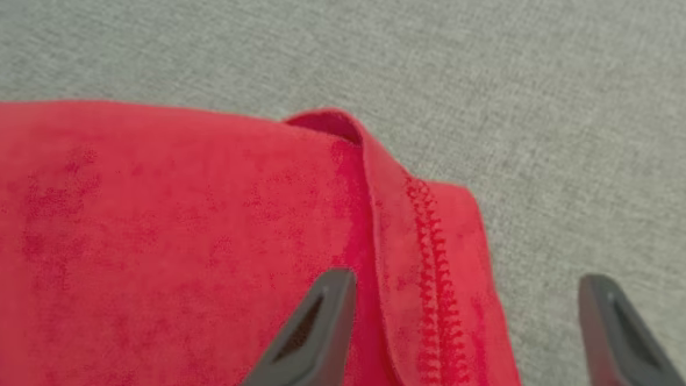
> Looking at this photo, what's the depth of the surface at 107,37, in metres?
0.18 m.
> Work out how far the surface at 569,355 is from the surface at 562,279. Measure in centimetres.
2 cm.
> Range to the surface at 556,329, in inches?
5 in.
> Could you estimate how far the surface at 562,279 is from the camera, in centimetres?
12 cm.
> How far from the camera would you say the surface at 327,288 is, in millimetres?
99 mm.
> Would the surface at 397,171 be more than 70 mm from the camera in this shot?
Yes.
